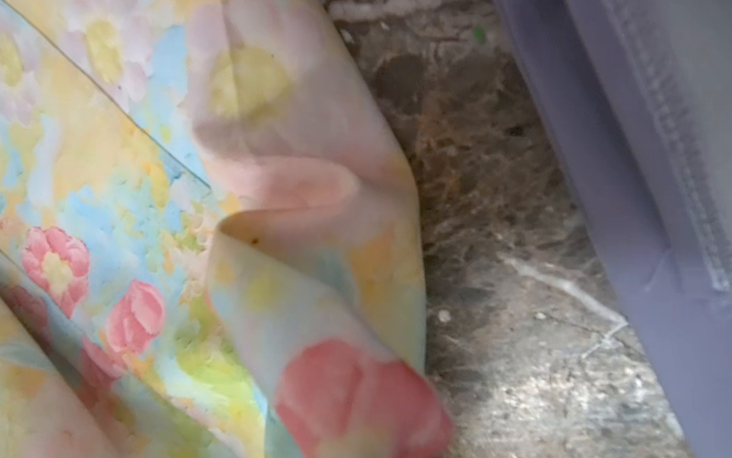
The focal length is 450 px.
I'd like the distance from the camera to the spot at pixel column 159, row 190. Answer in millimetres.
I'd say 180 mm.

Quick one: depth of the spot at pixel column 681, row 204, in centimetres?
Looks like 9.7 cm.

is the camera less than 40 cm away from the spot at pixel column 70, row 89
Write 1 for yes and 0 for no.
1

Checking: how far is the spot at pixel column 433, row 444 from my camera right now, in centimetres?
Estimated at 8.3 cm.

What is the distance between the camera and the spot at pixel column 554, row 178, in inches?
The camera is 4.9 in from the spot at pixel column 554, row 178.

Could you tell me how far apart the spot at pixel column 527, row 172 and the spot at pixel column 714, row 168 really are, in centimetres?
Around 4.3 cm, point to point.

